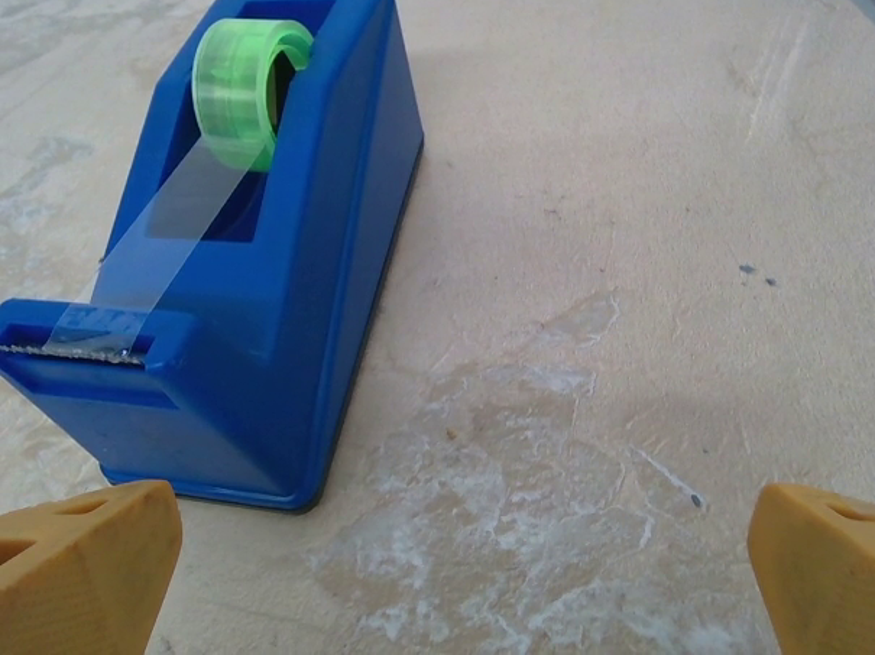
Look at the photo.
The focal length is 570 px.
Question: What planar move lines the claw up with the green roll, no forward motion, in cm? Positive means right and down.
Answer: [-5.5, -6.3]

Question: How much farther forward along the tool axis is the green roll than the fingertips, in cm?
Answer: 8.3

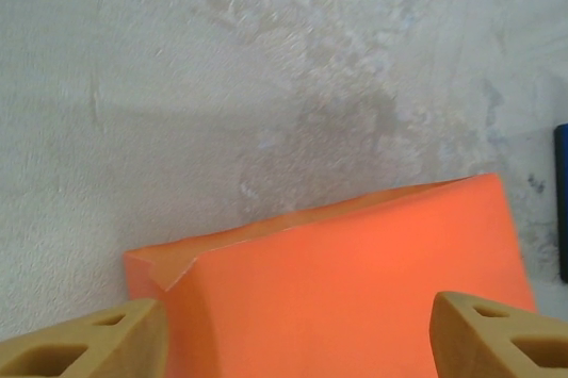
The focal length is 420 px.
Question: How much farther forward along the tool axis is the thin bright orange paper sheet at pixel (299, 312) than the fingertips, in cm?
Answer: 2.1

